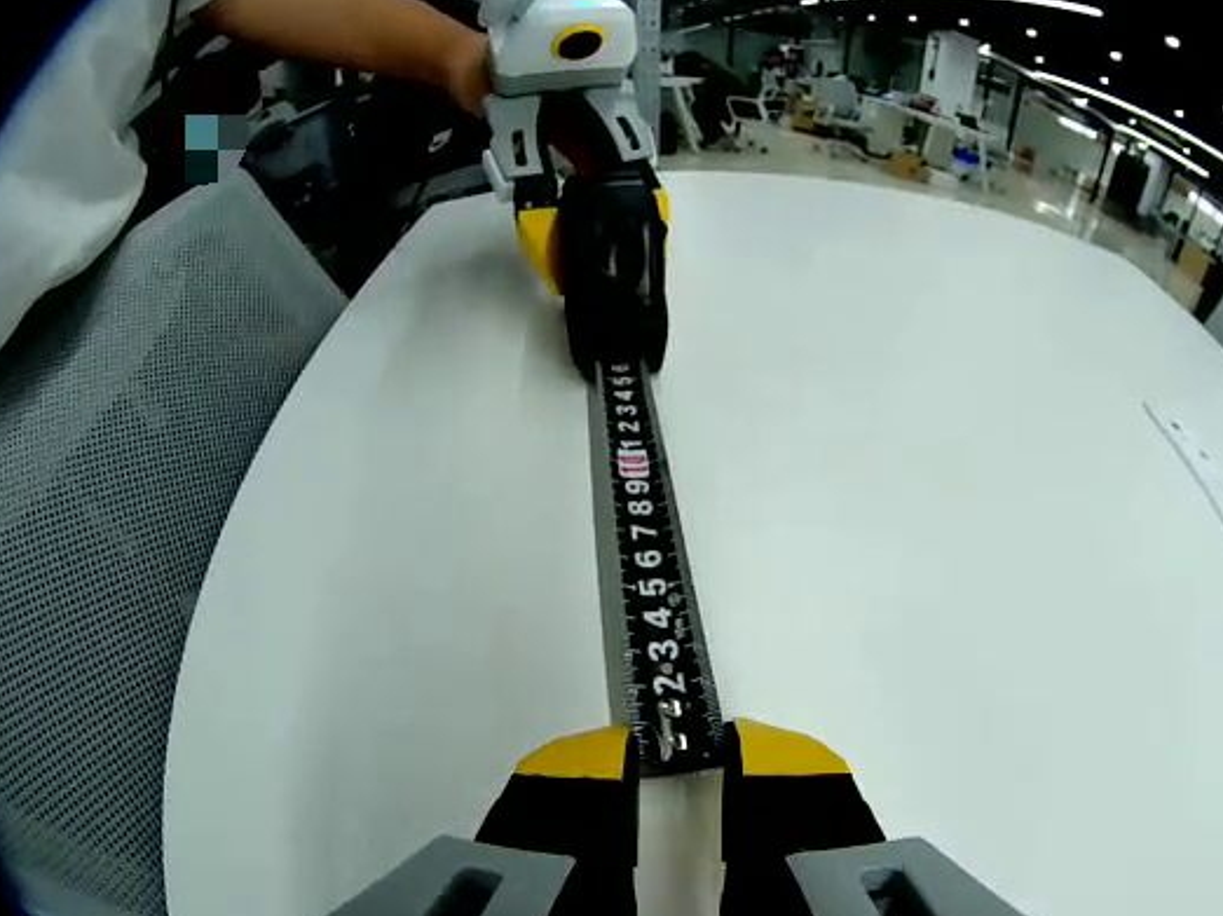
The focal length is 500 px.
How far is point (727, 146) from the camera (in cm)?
348.5
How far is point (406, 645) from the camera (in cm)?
13.3
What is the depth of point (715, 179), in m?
0.49
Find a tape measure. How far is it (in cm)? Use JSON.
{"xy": [654, 626], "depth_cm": 13.3}
